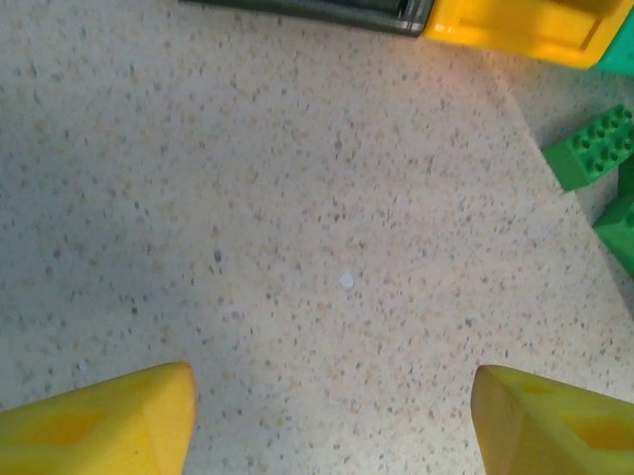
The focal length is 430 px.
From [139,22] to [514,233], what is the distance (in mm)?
231

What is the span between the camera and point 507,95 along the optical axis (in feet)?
0.875

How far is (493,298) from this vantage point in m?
0.236

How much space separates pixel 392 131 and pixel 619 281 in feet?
0.586

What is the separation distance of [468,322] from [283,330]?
10.2cm

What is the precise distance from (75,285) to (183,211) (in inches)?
2.08

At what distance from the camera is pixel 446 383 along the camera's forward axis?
0.715 ft

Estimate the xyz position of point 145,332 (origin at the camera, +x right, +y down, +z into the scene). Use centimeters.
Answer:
(-7.2, 4.0, 18.1)

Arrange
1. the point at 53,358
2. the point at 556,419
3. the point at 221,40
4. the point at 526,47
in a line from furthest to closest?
1. the point at 526,47
2. the point at 221,40
3. the point at 53,358
4. the point at 556,419

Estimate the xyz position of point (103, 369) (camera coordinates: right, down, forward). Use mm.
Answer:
(-86, 53, 173)

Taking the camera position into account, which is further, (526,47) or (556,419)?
(526,47)

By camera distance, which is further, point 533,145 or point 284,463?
point 533,145

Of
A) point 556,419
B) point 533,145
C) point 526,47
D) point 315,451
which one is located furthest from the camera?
point 533,145

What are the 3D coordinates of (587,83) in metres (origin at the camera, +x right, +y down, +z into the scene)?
(0.191, -0.109, 0.292)

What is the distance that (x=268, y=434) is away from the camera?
0.616 ft

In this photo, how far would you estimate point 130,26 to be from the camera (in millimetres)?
202

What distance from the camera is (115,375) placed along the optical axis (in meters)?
0.174

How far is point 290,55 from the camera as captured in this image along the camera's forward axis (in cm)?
22.5

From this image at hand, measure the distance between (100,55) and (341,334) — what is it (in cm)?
17.2

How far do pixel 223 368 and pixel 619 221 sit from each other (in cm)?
24.4

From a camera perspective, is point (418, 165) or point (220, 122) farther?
point (418, 165)

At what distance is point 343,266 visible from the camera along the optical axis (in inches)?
8.37

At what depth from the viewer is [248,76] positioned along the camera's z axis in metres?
0.215
